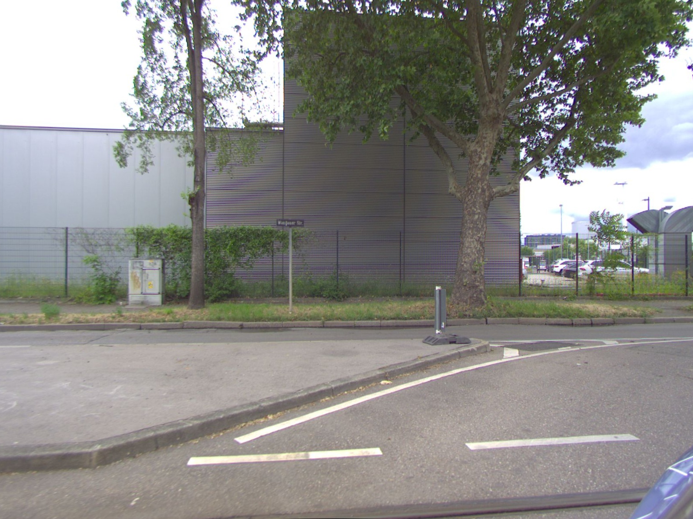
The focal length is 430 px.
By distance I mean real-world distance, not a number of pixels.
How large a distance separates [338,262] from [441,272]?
189 inches

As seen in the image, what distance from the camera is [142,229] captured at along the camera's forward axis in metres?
15.8

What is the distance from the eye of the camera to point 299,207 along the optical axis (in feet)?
63.3

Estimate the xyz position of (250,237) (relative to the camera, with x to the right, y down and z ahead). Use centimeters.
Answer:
(-359, -81, 1604)

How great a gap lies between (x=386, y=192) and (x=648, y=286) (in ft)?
38.2

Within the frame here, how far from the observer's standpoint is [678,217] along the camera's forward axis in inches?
861

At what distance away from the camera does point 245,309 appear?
12.1 m

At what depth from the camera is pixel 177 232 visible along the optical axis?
51.0ft

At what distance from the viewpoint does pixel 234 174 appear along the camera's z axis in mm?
18976

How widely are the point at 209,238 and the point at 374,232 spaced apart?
747 cm

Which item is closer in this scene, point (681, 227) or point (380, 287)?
point (380, 287)

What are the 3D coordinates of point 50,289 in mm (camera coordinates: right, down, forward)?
(-10882, 1083, 15557)

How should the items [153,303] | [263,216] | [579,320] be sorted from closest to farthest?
[579,320], [153,303], [263,216]

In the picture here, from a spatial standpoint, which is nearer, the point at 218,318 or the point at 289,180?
the point at 218,318

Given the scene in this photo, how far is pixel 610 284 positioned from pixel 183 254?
18.2m

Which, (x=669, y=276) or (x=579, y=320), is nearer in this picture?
(x=579, y=320)

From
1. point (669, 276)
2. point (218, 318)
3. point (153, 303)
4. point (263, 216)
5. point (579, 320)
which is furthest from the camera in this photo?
point (669, 276)

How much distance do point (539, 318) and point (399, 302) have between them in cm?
409

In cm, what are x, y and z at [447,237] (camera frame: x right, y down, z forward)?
(468, -100, 2013)

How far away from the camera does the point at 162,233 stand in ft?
51.9

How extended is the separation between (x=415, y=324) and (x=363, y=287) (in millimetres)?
5474

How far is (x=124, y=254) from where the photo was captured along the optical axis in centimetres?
1888

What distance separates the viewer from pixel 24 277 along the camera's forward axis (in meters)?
18.3
